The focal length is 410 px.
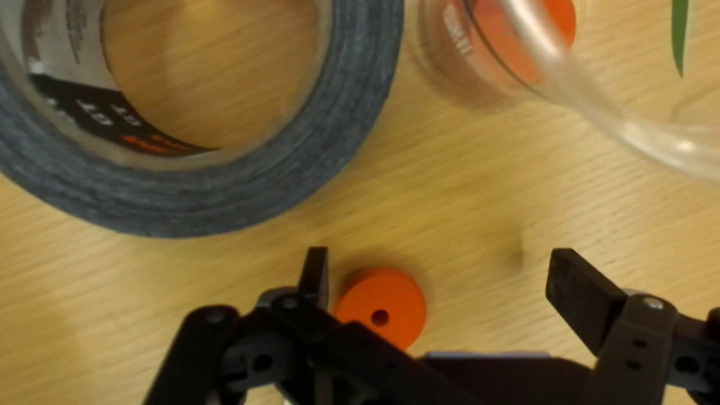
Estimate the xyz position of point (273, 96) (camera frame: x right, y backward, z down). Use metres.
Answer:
(-0.033, -0.153, -0.040)

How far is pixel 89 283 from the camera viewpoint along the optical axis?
161 millimetres

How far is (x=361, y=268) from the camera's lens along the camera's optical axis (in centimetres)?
16.9

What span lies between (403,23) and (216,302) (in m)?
0.126

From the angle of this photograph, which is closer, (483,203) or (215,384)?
(215,384)

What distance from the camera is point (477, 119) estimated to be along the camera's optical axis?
160 millimetres

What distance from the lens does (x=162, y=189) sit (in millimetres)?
110

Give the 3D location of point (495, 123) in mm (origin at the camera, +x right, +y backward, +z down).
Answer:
(52, -161, -32)

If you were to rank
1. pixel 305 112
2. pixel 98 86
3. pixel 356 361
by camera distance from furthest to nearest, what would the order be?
pixel 98 86
pixel 305 112
pixel 356 361

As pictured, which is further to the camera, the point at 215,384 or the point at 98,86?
the point at 98,86

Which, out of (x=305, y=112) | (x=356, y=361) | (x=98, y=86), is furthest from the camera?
(x=98, y=86)

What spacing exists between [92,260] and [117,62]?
7.5 centimetres

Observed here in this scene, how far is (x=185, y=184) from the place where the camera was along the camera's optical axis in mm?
110

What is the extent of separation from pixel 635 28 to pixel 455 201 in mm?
95

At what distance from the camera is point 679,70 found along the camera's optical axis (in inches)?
6.40

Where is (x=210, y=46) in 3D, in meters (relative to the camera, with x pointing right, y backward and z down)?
(-0.054, -0.148, -0.057)

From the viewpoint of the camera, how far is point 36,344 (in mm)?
164

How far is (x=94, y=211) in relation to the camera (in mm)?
110

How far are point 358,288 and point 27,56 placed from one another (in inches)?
4.84

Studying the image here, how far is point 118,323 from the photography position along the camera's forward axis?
16.5 cm

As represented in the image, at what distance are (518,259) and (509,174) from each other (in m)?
0.037

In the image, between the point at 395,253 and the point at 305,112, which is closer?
the point at 305,112

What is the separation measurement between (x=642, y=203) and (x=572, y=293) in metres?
0.063
